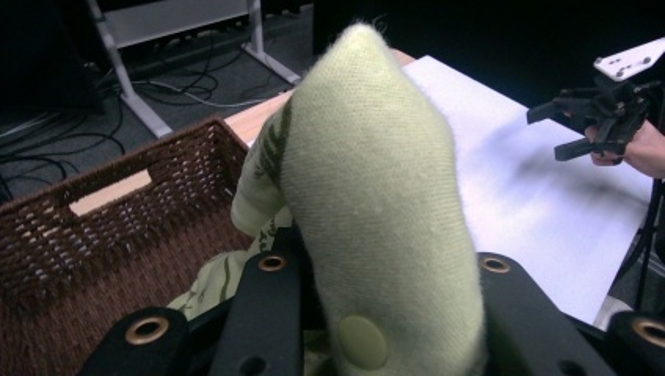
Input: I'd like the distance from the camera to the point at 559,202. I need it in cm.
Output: About 51.5 centimeters
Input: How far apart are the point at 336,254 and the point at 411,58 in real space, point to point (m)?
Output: About 0.820 meters
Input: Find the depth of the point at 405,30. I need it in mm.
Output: About 1425 millimeters
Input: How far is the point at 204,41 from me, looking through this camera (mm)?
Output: About 2021 millimeters
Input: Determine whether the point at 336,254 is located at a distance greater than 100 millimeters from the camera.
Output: No
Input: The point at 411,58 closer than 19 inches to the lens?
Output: No
